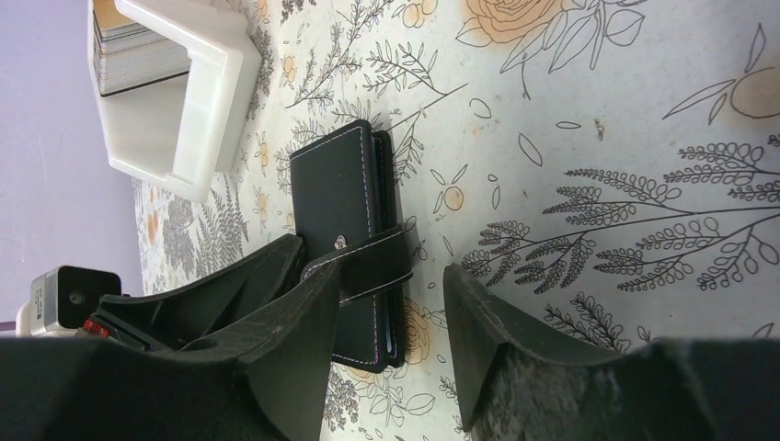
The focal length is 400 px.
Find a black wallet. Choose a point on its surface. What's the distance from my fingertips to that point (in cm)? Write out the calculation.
Where the fingertips would meet: at (391, 274), depth ≈ 14.9 cm
Black wallet: at (350, 230), depth ≈ 17.6 cm
Forward = object depth − fingertip depth = 17.6 − 14.9 = 2.7 cm
Right of the fingertips ≈ -1.8 cm
Down from the fingertips ≈ -1.6 cm
Straight-line distance = √(forward² + right² + down²) = √(2.7² + (-1.8)² + (-1.6)²) = 3.6 cm
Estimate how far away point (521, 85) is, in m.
0.12
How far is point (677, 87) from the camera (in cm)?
9.5
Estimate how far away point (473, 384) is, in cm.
9.4
